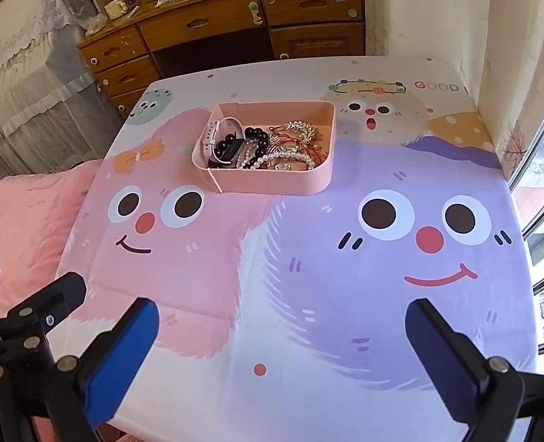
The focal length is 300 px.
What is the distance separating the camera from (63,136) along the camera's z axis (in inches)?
51.11

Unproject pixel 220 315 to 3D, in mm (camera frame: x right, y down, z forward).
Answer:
(-57, 103, 310)

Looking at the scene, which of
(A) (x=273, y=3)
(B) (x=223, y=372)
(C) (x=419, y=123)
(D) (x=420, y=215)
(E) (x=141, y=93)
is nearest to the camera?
(B) (x=223, y=372)

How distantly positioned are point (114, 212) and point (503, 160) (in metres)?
0.58

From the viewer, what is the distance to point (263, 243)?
13.49 inches

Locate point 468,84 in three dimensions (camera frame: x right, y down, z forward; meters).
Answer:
(0.339, -0.235, 0.391)

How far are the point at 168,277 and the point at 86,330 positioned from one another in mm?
153

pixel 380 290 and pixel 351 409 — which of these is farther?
pixel 380 290

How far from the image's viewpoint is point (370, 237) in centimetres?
31.8

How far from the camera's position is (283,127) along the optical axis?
422 millimetres

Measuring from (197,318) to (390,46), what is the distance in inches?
23.68

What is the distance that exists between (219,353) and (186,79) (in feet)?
1.82

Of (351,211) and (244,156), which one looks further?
(244,156)

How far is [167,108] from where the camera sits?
1.765 feet

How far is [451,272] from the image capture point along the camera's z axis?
27.4 centimetres

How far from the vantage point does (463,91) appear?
0.40 metres

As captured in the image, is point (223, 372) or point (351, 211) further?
point (351, 211)

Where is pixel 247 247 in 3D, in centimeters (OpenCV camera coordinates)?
(-2.9, 3.1, 34.5)

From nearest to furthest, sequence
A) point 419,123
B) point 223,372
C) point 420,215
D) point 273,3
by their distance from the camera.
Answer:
point 223,372, point 420,215, point 419,123, point 273,3

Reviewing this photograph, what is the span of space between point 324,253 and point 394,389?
165 millimetres

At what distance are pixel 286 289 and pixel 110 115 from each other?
58.45 inches

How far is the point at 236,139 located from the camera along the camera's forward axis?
420 millimetres

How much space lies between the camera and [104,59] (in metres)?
1.01
